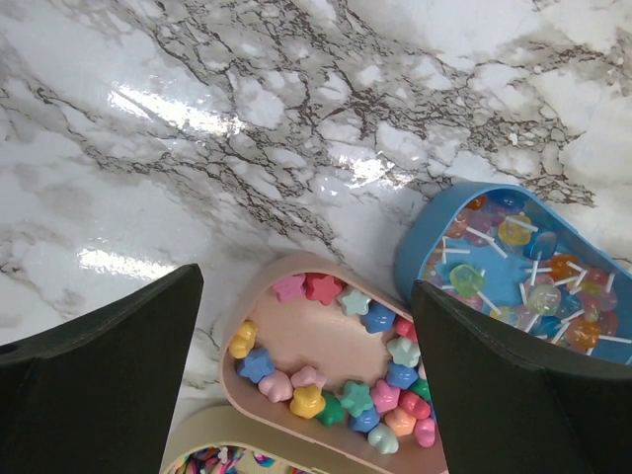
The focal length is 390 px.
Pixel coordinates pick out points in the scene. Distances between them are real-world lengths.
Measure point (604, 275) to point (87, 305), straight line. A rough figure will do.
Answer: 355 millimeters
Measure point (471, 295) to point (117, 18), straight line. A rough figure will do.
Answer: 277 millimeters
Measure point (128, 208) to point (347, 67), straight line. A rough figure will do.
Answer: 157 millimeters
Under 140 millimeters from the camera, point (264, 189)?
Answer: no
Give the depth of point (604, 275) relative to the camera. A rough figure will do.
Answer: 279 millimeters
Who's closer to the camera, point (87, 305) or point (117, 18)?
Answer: point (117, 18)
